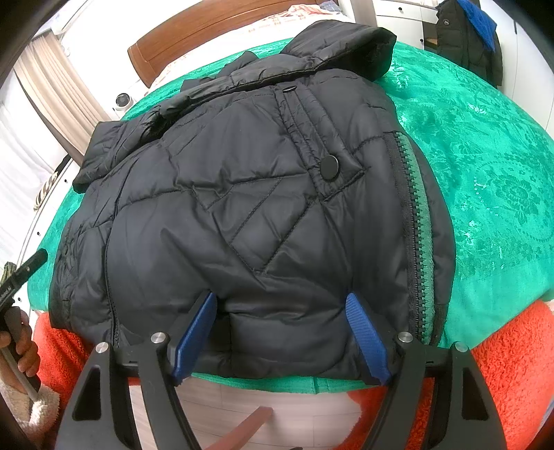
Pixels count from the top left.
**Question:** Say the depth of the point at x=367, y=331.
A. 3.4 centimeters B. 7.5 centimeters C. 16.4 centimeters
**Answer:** B.

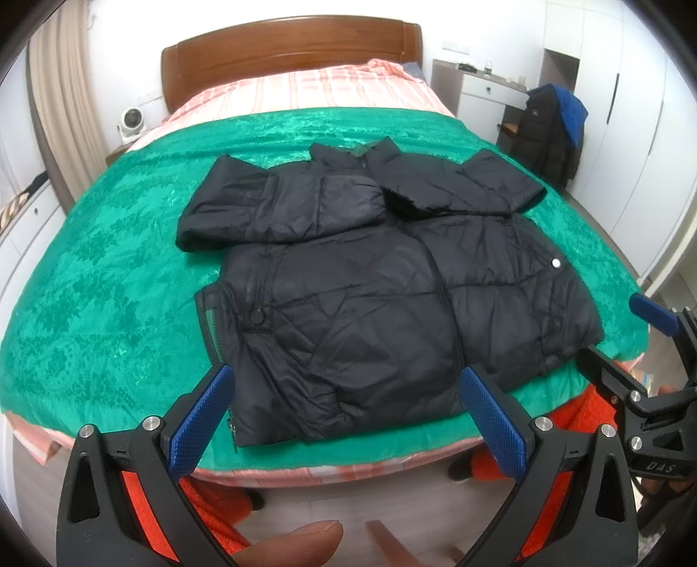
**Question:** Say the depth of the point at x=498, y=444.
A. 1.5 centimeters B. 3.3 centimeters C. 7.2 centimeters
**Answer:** C.

